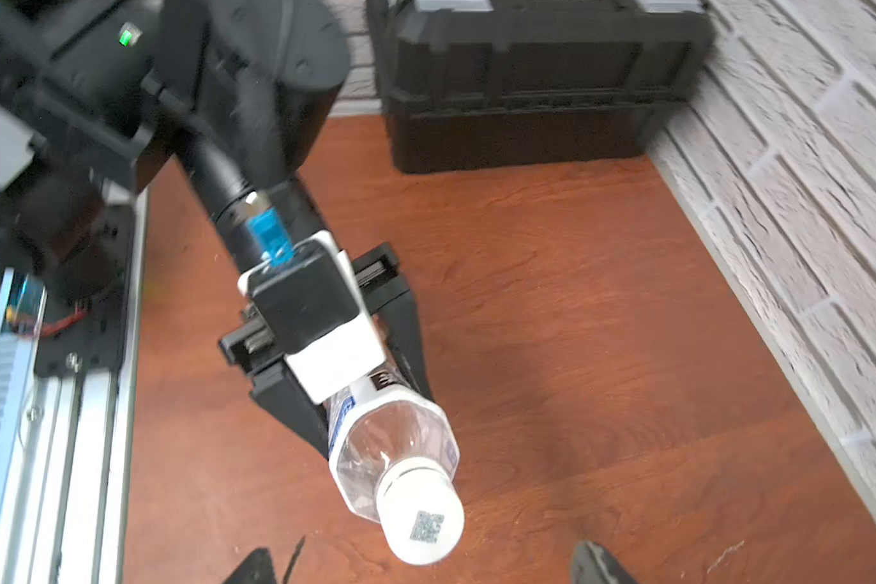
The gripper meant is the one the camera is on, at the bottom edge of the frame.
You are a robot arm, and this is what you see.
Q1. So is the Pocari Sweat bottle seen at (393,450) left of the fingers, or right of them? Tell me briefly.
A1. Left!

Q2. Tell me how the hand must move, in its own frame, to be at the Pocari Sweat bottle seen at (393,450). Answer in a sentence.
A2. The TCP reaches the Pocari Sweat bottle seen at (393,450) after a tool-frame translation of 1.5 centimetres left, 2.7 centimetres down and 6.8 centimetres forward.

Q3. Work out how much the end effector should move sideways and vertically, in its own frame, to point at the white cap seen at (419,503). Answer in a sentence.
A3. To line the gripper up with the white cap seen at (419,503) in its own frame, it should move 0.5 centimetres left and 3.1 centimetres down.

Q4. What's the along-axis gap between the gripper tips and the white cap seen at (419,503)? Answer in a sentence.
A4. The white cap seen at (419,503) is 4.7 centimetres ahead.

